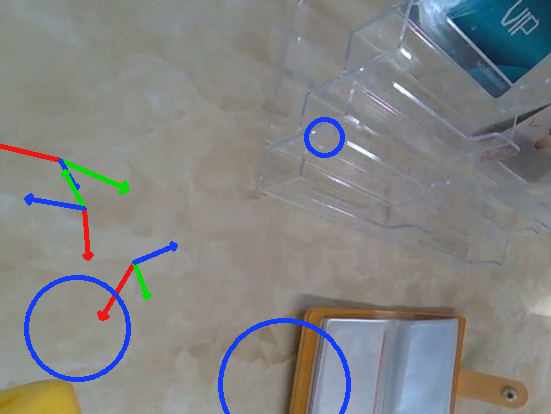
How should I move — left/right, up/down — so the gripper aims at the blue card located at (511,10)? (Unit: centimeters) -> right by 8.6 / up by 7.0
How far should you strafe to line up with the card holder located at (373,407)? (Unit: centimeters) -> right by 3.6
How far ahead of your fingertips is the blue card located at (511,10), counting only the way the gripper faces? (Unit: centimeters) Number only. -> 15.8
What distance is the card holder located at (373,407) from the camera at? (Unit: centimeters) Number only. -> 28.2
